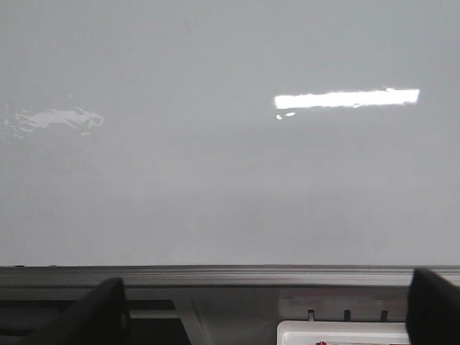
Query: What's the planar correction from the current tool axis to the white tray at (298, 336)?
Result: 0.036 metres right / 0.243 metres down.
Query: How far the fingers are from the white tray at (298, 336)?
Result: 0.369 metres.
